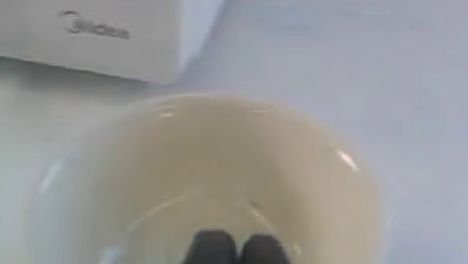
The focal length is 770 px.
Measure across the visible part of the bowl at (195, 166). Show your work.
Real span: about 13.1 cm
Edge pixels: (28, 239), (375, 189)
Span in the image = sqrt((375 - 28)^2 + (239 - 189)^2) = 351 px
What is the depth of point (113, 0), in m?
0.38
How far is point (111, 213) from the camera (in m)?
0.32
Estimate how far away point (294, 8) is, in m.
0.50
